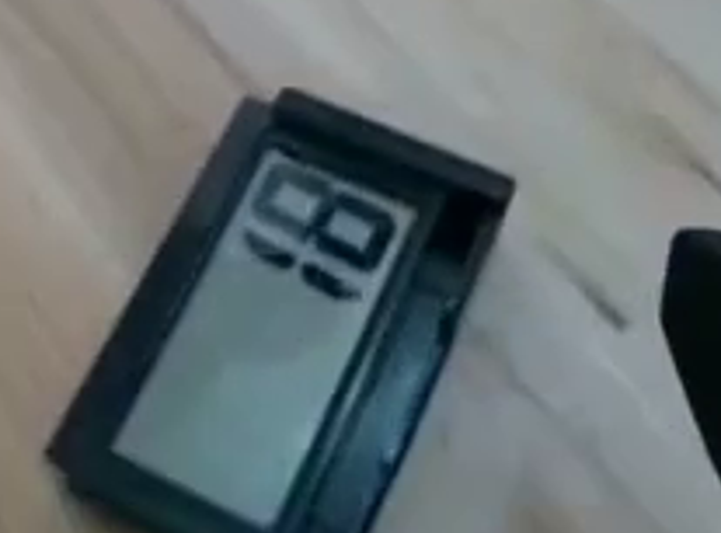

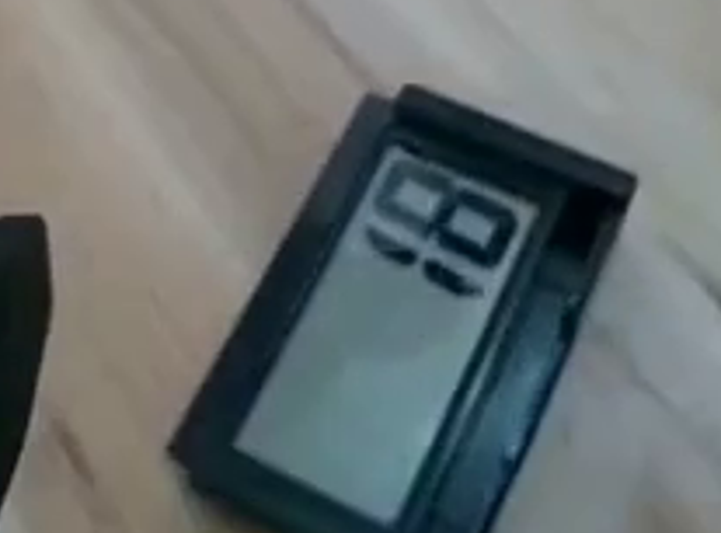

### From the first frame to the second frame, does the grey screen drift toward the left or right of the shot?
right

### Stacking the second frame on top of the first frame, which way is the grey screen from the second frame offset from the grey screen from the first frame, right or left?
right

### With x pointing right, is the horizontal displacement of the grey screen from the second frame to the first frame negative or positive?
negative

